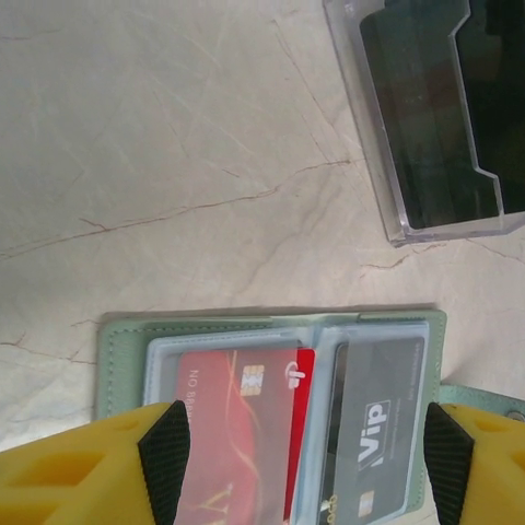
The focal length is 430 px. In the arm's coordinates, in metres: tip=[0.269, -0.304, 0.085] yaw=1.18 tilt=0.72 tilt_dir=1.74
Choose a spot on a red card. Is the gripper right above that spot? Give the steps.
Red card: at (238, 420)
Spot straight below the gripper: (201, 360)
Error right in the image ≈ 0.013 m
Error up in the image ≈ -0.024 m
Image right, in the arm's axes = (cos(yaw), sin(yaw)) = (cos(1.18), sin(1.18)) = (0.381, 0.925)
Image up, in the arm's axes = (-sin(yaw), cos(yaw)) = (-0.925, 0.381)
Move = error right × image right + error up × image up = 0.013 × (0.381, 0.925) + (-0.024) × (-0.925, 0.381) = (0.027, 0.003) m
Goal = tip + move = (0.269, -0.304) + (0.027, 0.003) = (0.296, -0.301) m
Length of the move = √(0.027² + 0.003²) = 0.027 m
Lined up (within 0.02 m)? 0.027 ≥ 0.02, so no
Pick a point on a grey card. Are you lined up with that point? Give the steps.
Grey card: at (386, 416)
Spot straight below the gripper: (201, 360)
Error right in the image ≈ 0.085 m
Error up in the image ≈ -0.042 m
Image right, in the arm's axes = (cos(yaw), sin(yaw)) = (cos(1.18), sin(1.18)) = (0.381, 0.925)
Image up, in the arm's axes = (-sin(yaw), cos(yaw)) = (-0.925, 0.381)
Move = error right × image right + error up × image up = 0.085 × (0.381, 0.925) + (-0.042) × (-0.925, 0.381) = (0.071, 0.063) m
Goal = tip + move = (0.269, -0.304) + (0.071, 0.063) = (0.340, -0.241) m
Length of the move = √(0.071² + 0.063²) = 0.095 m
Lined up (within 0.02 m)? 0.095 ≥ 0.02, so no
